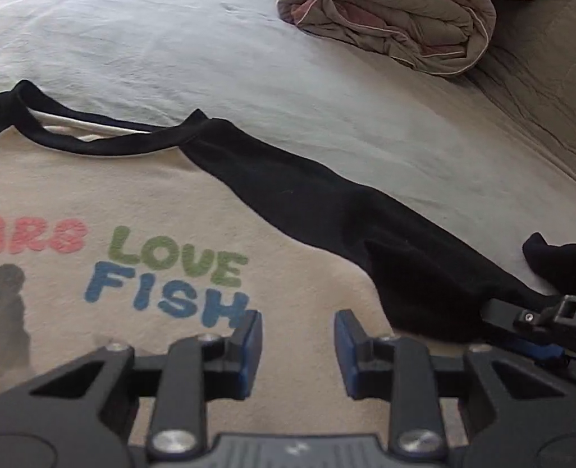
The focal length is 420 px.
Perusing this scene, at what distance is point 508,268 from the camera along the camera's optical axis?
0.32 metres

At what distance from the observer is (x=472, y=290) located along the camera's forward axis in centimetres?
24.7

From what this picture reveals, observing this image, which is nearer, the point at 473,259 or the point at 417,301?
the point at 417,301

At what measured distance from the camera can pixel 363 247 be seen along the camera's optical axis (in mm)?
261

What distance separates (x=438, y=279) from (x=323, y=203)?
9.5 cm

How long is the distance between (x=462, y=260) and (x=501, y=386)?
236mm

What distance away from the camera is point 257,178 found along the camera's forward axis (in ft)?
0.94

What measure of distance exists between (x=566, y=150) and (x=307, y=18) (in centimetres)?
56.9

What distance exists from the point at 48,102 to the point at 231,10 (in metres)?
0.57

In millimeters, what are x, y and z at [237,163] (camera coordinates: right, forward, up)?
(-36, 291, 50)

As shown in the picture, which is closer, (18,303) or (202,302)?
(18,303)

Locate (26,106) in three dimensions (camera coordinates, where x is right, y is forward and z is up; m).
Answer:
(-0.185, 0.244, 0.088)

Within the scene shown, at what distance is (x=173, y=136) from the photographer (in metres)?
0.28

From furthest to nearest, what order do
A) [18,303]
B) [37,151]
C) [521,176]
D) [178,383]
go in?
1. [521,176]
2. [37,151]
3. [18,303]
4. [178,383]

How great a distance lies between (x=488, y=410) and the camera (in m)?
0.07

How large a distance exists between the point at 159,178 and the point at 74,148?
6.2 cm

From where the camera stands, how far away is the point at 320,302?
0.22 meters

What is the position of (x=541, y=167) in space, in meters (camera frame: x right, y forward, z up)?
(0.399, 0.569, 0.102)

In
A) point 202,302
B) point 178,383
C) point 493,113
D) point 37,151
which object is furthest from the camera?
point 493,113

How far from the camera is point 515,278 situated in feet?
0.99

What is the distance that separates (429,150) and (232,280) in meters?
0.34

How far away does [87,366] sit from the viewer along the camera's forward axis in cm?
8.3
